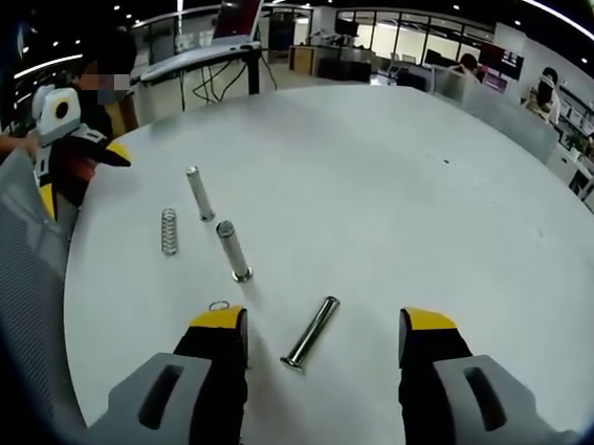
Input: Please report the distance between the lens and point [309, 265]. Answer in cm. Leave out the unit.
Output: 17.9
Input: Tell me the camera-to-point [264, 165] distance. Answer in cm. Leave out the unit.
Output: 28.0
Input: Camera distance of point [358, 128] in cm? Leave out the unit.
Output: 37.6
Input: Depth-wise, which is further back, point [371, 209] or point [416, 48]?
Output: point [416, 48]
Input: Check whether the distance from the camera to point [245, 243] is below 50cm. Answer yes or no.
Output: yes
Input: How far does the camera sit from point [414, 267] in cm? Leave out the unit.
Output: 17.3
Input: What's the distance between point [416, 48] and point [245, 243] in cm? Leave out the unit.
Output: 604.7
